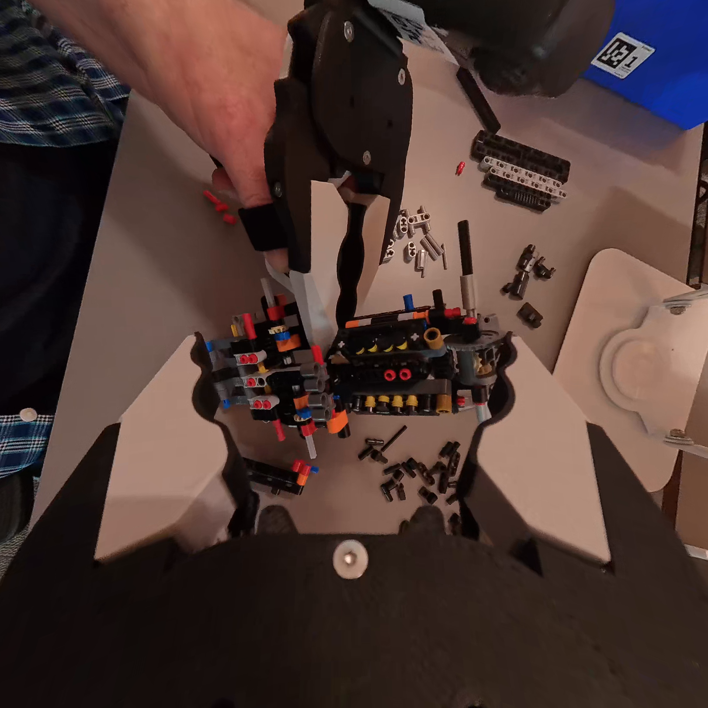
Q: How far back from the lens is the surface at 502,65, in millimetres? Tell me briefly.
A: 95mm, roughly.
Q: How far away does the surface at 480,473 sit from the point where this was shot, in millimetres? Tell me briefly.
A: About 68mm from the camera.
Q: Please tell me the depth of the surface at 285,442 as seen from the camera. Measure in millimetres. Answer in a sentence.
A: It's roughly 260mm from the lens.
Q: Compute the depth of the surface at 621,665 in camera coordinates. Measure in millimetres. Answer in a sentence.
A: The depth is 41mm.
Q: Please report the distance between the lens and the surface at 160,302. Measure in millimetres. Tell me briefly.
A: Looks like 248mm.
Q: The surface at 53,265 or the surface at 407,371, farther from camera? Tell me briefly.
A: the surface at 53,265
